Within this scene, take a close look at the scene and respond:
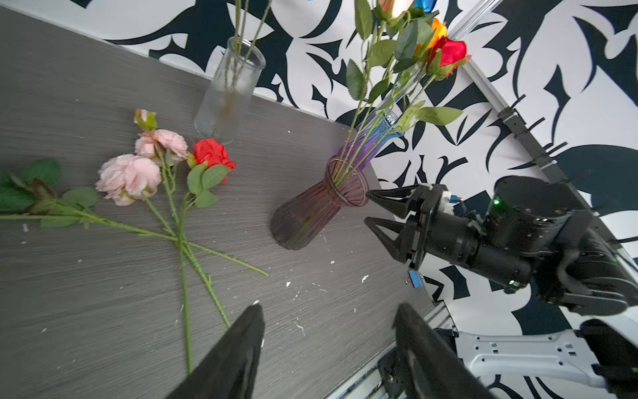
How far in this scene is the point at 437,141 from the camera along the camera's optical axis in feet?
2.68

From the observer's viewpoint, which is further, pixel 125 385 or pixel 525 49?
pixel 525 49

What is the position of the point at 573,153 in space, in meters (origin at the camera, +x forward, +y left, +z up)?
(0.574, -0.636, 0.089)

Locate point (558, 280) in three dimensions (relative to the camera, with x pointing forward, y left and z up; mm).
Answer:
(229, -238, -87)

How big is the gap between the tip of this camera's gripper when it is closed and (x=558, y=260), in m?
0.28

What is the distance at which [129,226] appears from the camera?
1.115ft

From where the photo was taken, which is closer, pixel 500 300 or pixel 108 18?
pixel 108 18

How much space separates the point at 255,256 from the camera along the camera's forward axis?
0.44 m

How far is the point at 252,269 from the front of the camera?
1.402 feet

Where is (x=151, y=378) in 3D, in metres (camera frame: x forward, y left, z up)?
(0.282, 0.224, -0.223)

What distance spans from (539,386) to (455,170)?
0.61 meters

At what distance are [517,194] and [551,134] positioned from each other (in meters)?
0.59

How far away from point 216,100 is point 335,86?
483 millimetres

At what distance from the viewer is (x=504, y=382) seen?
661mm

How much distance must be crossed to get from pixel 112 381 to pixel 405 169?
0.91 m

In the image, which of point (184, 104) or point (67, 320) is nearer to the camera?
point (67, 320)

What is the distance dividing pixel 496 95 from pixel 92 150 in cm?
96.9

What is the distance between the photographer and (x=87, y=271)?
0.29m

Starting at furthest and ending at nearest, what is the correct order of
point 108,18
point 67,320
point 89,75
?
point 108,18, point 89,75, point 67,320

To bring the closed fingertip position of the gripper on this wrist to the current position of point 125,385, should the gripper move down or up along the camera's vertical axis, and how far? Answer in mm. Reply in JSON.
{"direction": "down", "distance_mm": 168}

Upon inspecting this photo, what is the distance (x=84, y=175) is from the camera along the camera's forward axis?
33.5 centimetres

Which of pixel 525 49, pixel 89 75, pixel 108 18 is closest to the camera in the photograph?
pixel 89 75

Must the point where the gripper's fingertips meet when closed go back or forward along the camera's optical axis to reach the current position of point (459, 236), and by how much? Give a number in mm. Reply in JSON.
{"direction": "forward", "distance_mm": 179}

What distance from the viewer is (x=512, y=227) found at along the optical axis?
221 millimetres

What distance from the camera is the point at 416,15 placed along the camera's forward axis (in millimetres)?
324

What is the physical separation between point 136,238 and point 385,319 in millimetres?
563

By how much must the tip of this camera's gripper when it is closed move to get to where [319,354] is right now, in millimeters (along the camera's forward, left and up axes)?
(335, 15, -245)
